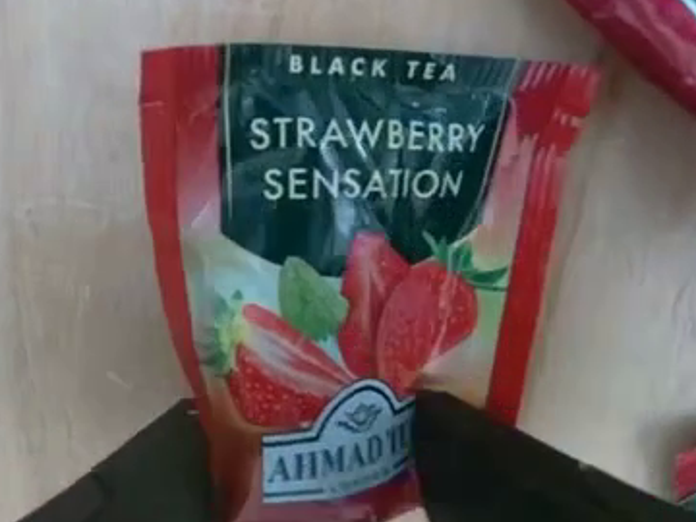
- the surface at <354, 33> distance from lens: 3.2 in.
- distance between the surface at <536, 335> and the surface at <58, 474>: 2.9 in.
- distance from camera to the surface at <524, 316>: 3.6 in.
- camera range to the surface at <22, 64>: 3.0 in.
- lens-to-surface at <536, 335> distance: 3.7 in.
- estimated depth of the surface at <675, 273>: 3.7 in.
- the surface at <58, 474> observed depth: 3.6 in.
